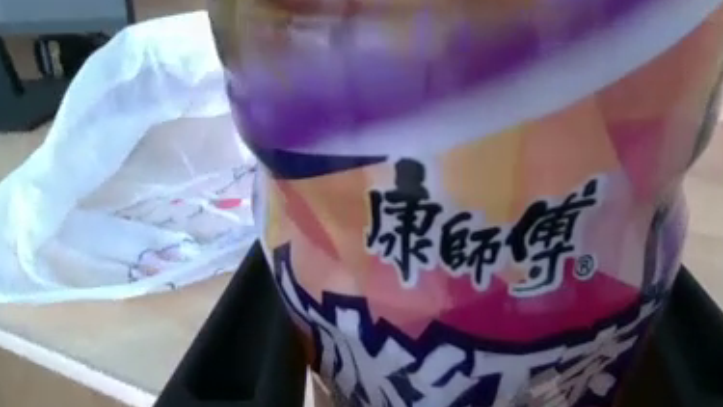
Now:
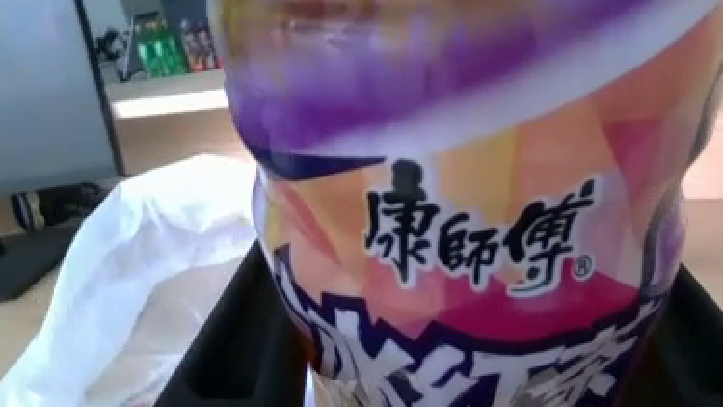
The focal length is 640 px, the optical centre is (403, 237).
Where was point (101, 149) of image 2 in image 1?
[117, 2]
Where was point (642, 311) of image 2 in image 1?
on the gripper
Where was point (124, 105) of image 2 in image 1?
out of view
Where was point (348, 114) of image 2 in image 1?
on the gripper
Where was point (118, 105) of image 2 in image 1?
out of view
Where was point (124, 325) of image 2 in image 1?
[119, 155]
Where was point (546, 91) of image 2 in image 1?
on the gripper
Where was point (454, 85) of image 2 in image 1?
on the gripper
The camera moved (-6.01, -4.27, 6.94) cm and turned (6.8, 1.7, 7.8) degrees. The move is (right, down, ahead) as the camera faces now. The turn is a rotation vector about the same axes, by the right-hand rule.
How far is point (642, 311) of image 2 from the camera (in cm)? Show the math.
Same point in image 1: it moves with the camera, so can't triangulate
Depth by eye ≈ 8.3 cm
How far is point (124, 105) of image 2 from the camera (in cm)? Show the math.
Same point in image 1: out of view, so can't triangulate
Depth by eye ≈ 71.0 cm
